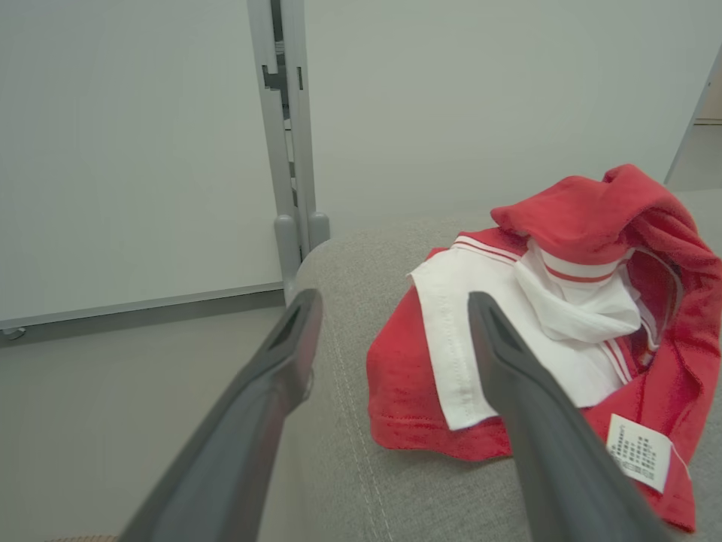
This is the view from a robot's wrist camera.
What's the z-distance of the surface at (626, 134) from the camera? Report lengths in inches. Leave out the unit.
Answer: 33.0
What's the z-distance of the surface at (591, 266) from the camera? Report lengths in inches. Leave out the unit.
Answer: 7.9
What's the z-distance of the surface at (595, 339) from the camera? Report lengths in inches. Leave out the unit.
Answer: 7.8
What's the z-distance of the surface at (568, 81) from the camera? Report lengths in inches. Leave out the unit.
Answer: 28.9
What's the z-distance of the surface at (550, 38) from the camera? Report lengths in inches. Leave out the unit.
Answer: 26.7
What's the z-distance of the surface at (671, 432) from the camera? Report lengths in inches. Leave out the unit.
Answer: 6.7
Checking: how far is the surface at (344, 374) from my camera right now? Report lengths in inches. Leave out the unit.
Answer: 11.4
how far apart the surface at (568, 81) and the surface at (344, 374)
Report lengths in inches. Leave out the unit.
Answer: 31.0
